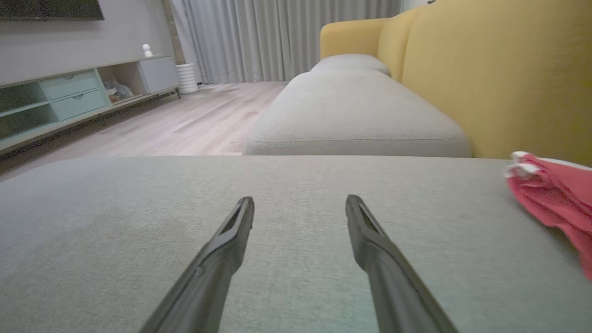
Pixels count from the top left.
camera proximity the low cabinet located at (x=69, y=92) vs the point at (x=538, y=91): point at (x=538, y=91)
depth order the wooden floor located at (x=194, y=120) vs the point at (x=380, y=256) - farther: wooden floor located at (x=194, y=120)
the point at (x=502, y=145) depth value (metres): 0.46
the point at (x=256, y=97) z distance from camera (metres): 2.55
lens-to-point at (x=47, y=204) distance (metres): 0.29
the point at (x=271, y=311) depth estimate (metres): 0.15
the point at (x=138, y=272) distance from lens (metres): 0.18
